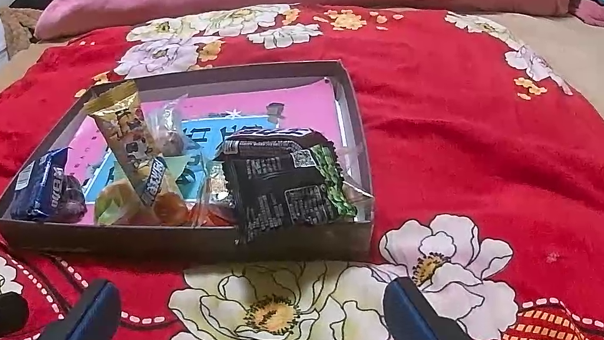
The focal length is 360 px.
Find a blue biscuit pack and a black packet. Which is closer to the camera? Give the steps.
Blue biscuit pack: at (43, 184), depth ~ 24.4 cm
Black packet: at (285, 184), depth ~ 19.4 cm
Comparison: 19.4 < 24.4
Answer: black packet
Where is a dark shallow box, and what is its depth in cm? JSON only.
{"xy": [353, 117], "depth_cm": 29.4}
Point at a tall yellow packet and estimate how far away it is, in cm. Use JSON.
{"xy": [128, 138], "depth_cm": 23.1}
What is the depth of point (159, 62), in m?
0.49
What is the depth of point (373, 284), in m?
0.19
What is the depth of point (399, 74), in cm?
36.1
